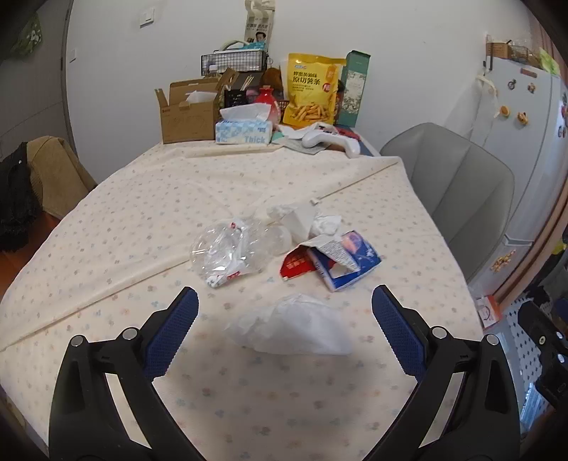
What's the distance between the cardboard box at x=187, y=113 and the tissue box at x=245, y=128?
17.8cm
Let me check the distance from the torn blue tissue pack at x=350, y=262 to the yellow snack bag at x=312, y=92.
69.5cm
Which lies at the greater depth: the tissue box at x=245, y=128 or the flowered tablecloth at x=106, y=220?
the tissue box
How far away from the viewer does the yellow snack bag at x=312, y=92 sit?
66.1cm
The white game controller at x=329, y=138 is how far from the red wrapper at x=296, y=264?
41.6cm
How far into the scene is the red wrapper at x=296, y=264, counting from the camera?
23.5cm
Tell me the distance from the viewpoint to the torn blue tissue pack at x=350, y=262.
18.5cm
From this vantage point, how far off is the cardboard box at x=187, y=113?
49.2cm
